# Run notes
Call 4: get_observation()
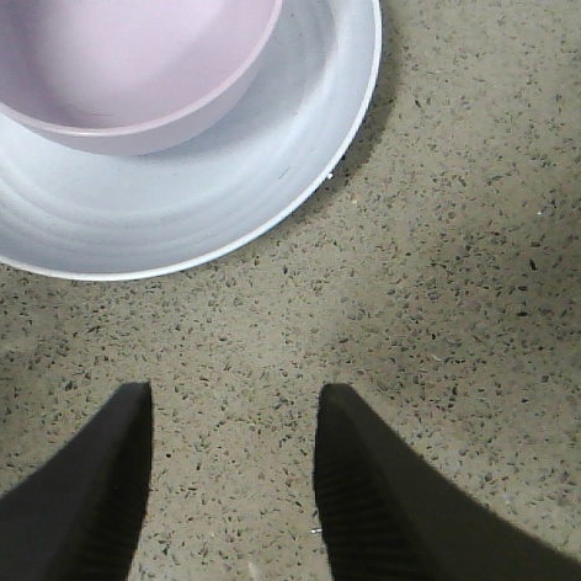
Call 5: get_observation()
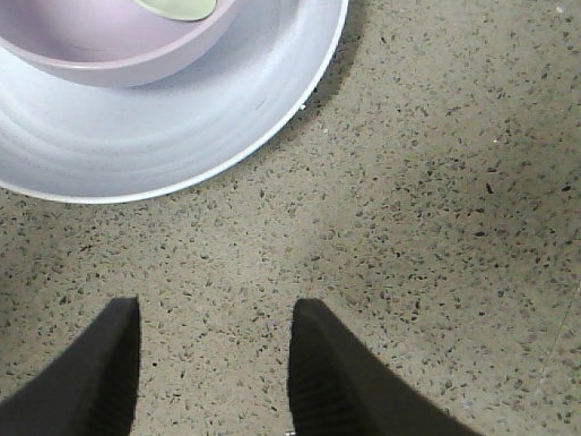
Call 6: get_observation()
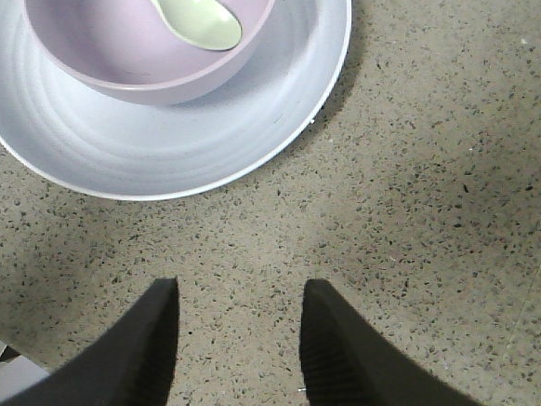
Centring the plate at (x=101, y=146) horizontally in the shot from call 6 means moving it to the right.
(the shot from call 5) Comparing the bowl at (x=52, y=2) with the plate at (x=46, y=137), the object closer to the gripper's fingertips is the plate.
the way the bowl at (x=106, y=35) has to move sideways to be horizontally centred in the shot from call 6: right.
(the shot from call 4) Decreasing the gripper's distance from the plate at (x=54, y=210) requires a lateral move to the left.
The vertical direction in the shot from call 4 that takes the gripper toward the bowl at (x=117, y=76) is up.
